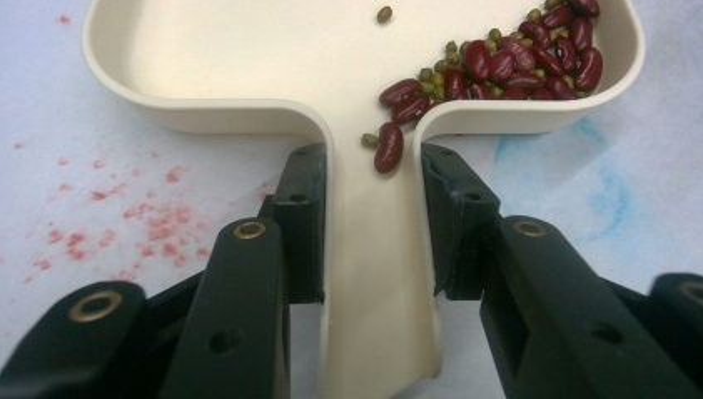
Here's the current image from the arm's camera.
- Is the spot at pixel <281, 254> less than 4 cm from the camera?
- nope
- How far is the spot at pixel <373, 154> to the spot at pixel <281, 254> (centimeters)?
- 5.5 cm
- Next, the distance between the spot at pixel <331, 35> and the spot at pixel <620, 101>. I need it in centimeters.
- 10.7 cm
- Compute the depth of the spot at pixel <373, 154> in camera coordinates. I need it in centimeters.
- 10.8 cm
